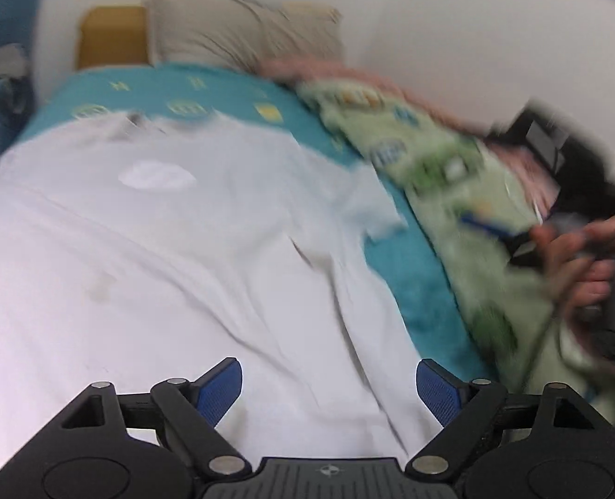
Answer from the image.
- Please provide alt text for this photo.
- A gripper is positioned over a bed on which light-coloured fabric is laid out, with a person's hand holding a dark device at the right.
- depth of the surface at 257,264
I need it in cm. Roughly is fine.
- approximately 35 centimeters
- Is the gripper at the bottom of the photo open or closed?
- It is open.
- how far away is the surface at 299,108 from the camera in this shot
I need it in cm. Roughly is fine.
- approximately 87 centimeters
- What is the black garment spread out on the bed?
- The garment spread out on the bed is white rather than black, and it appears to be a shirt.
- Would you say the surface at 240,57 is behind the white shirt seen at 164,255, depth-wise, from the camera's view?
- yes
- Is the surface at 474,337 or is the surface at 144,385 the farther one from the camera?
- the surface at 474,337
